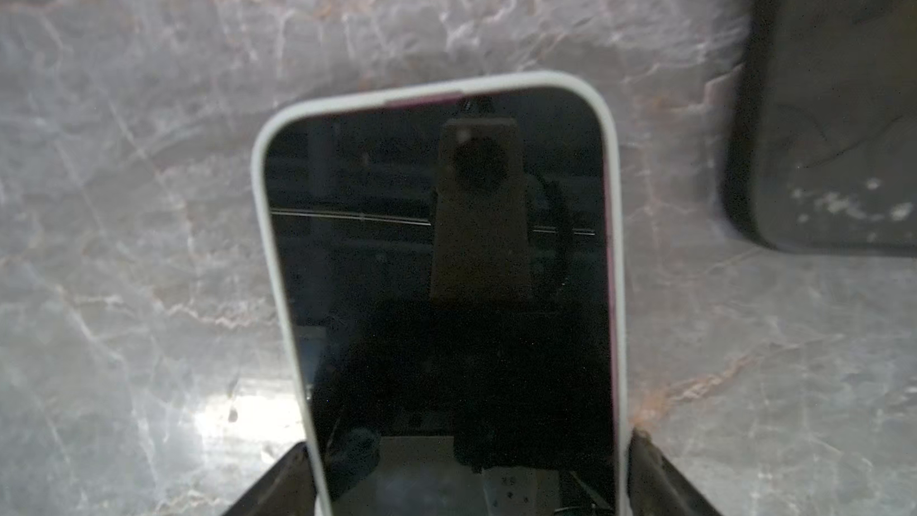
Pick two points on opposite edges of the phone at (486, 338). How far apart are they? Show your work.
Physical size ≈ 8.1 cm
Edge pixels: (288, 351), (624, 330)
Size in the image = √((624 − 288)² + (351 − 330)²) = 337 px
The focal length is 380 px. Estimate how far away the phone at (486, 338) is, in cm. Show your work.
Distance = focal length × physical size ÷ size in the image = 380 × 8.1 ÷ 337 = 9.1 cm
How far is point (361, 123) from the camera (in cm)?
8.2
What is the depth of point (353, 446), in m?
0.09
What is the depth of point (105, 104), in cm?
8.6
